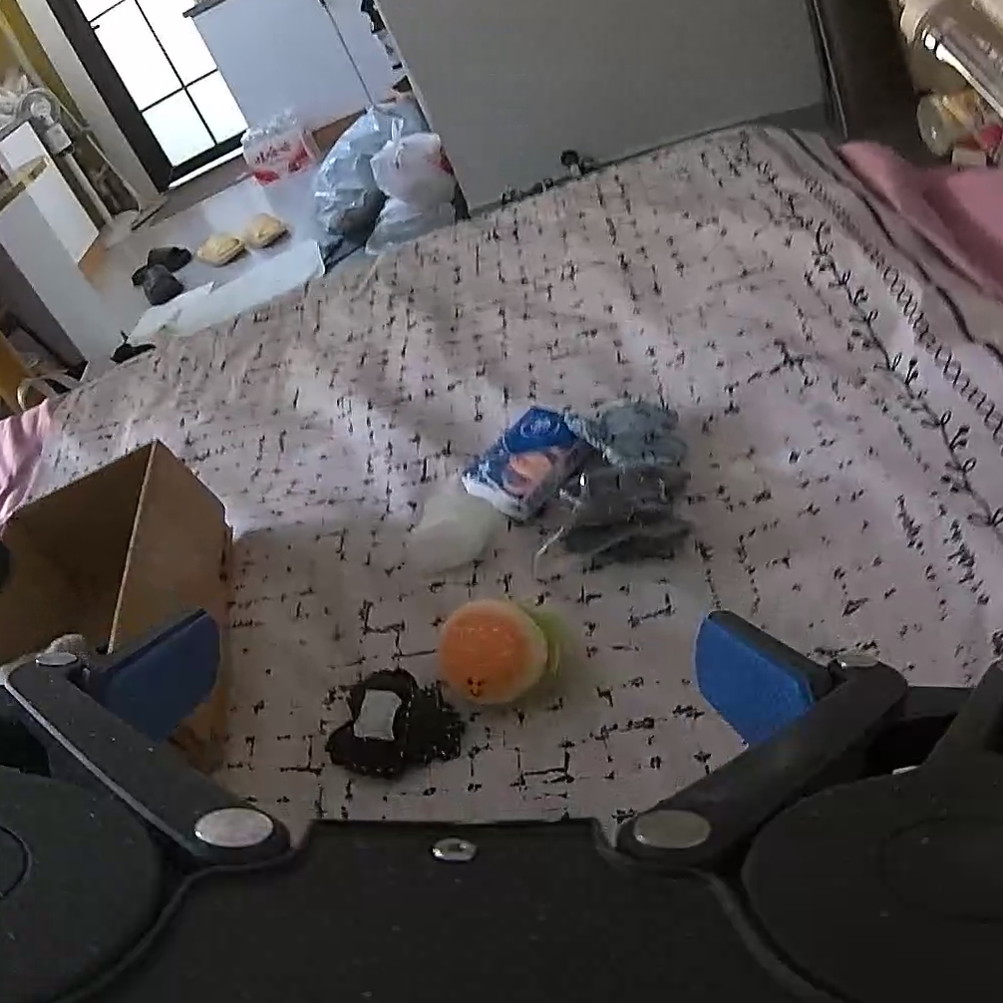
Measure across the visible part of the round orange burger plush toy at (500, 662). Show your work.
Actual size ≈ 4.9 cm
Edges: (500, 600), (500, 704)
Size in pixels = 704 − 600 = 104 px
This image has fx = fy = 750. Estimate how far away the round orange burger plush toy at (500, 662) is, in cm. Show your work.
Distance from the camera = focal length × actual size / size in pixels = 750 × 4.9 / 104 = 35.3 cm
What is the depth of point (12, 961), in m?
0.035
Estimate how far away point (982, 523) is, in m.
0.288
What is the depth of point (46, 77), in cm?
275.4
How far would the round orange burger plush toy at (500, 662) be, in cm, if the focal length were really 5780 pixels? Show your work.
Distance from the camera = focal length × actual size / size in pixels = 5780 × 4.9 / 104 = 272.3 cm
